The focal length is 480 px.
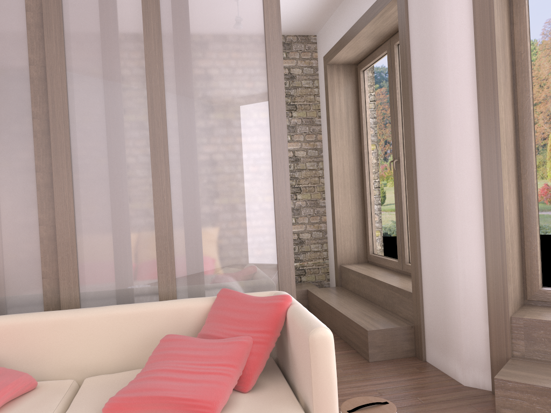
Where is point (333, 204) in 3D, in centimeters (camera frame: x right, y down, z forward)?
(66, -2, 545)

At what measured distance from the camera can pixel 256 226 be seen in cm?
283

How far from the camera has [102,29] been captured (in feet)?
8.90

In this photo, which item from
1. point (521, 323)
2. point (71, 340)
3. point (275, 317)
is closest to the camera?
point (275, 317)

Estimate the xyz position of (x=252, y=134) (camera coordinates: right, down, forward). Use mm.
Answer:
(-135, -425, 2824)

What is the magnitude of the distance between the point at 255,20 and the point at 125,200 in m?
1.30

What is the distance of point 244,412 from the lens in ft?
6.09

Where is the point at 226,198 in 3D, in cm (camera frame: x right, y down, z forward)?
(-29, -5, 280)

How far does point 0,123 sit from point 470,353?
3.12 metres

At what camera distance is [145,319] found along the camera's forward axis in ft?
8.08

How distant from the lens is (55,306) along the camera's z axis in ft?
8.85

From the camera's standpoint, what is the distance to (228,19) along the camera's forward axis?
2.80m

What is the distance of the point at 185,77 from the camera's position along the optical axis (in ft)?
9.03

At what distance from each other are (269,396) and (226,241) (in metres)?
1.03

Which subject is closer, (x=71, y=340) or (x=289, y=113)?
(x=71, y=340)

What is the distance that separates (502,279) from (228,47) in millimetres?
2135

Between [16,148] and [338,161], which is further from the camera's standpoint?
[338,161]

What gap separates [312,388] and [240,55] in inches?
74.7

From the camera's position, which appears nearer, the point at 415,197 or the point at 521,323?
the point at 521,323

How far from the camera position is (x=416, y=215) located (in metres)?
3.53

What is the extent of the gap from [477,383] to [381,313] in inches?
45.4

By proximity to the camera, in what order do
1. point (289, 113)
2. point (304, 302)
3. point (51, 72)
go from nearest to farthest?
point (51, 72) → point (304, 302) → point (289, 113)

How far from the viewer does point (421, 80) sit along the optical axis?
3379mm
